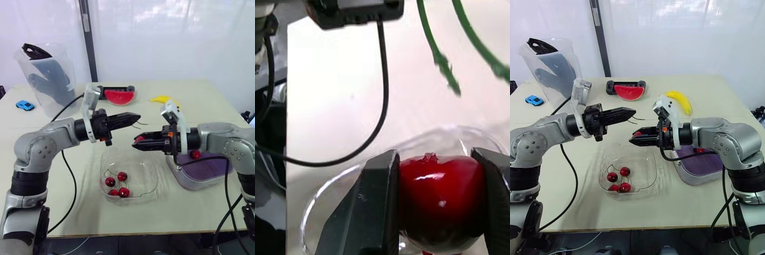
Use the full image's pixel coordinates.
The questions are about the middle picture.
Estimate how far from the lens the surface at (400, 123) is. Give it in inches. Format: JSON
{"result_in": 13.5}
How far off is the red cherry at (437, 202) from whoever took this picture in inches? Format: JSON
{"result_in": 3.0}
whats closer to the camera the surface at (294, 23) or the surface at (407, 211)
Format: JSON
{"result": "surface at (407, 211)"}
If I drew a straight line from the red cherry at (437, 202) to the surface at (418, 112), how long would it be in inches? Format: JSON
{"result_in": 10.8}
